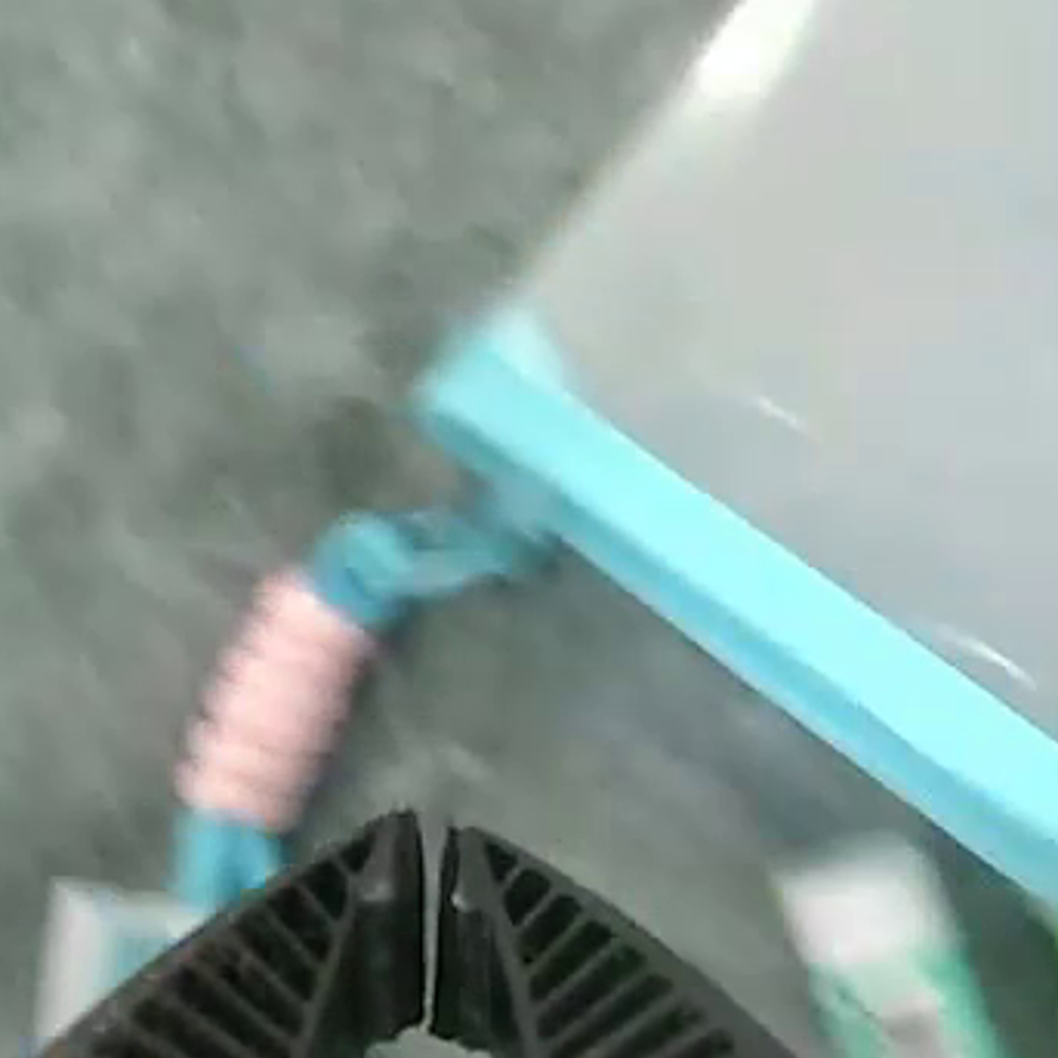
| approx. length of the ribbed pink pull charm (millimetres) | 33 |
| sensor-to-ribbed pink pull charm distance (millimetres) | 193 |
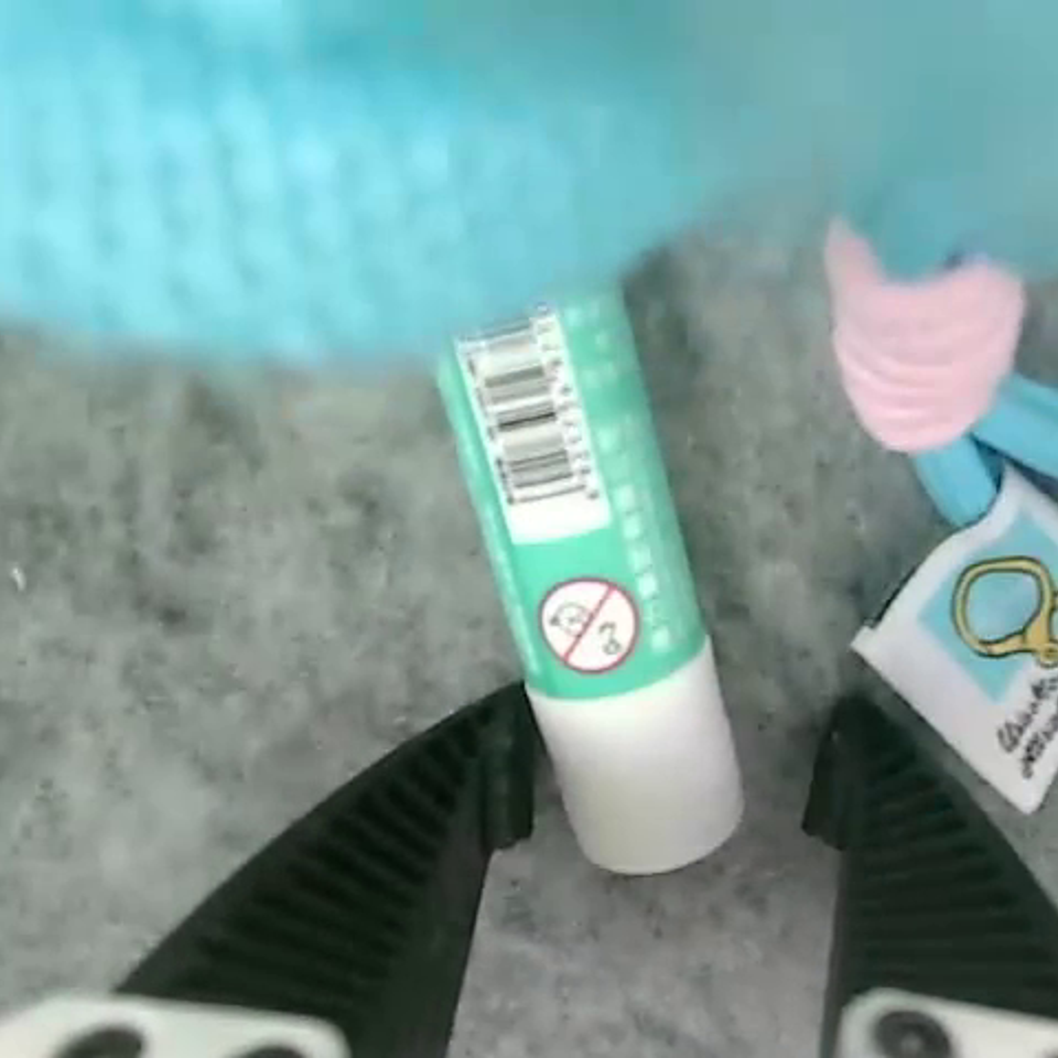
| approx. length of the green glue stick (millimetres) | 64 |
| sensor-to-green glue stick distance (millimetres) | 100 |
